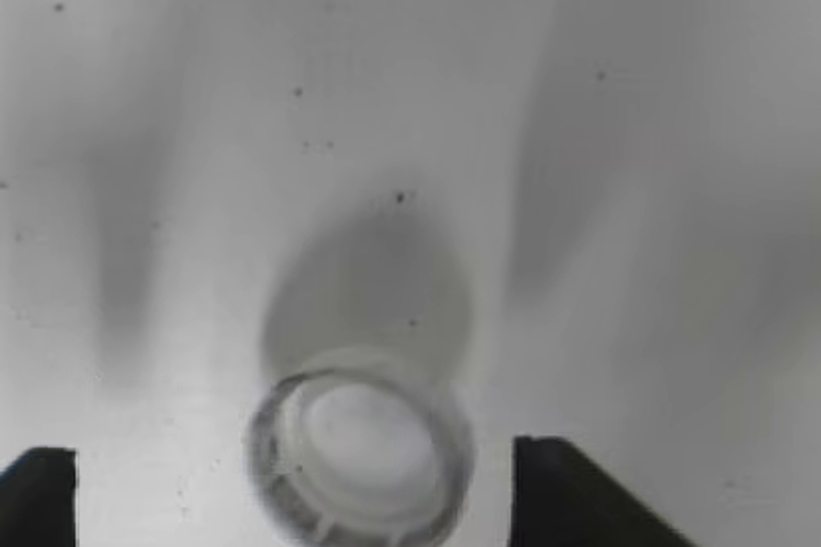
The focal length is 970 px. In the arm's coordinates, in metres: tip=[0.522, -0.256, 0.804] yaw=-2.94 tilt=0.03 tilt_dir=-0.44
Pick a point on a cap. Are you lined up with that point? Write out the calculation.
Cap: at (360, 460)
Where the gripper would land: (298, 426)
Offset right in the image ≈ 0.009 m
Offset up in the image ≈ -0.006 m
Image right, in the arm's axes = (cos(yaw), sin(yaw)) = (cos(-2.94), sin(-2.94)) = (-0.980, -0.200)
Image up, in the arm's axes = (-sin(yaw), cos(yaw)) = (0.200, -0.980)
Move = offset right · image right + offset up · image up = 0.009 · (-0.980, -0.200) + (-0.006) · (0.200, -0.980) = (-0.010, 0.004) m
Target = tip + move = (0.522, -0.256) + (-0.010, 0.004) = (0.512, -0.252) m
Length of the move = √((-0.010)² + 0.004²) = 0.011 m
Lined up (within 0.02 m)? 0.011 < 0.02, so yes
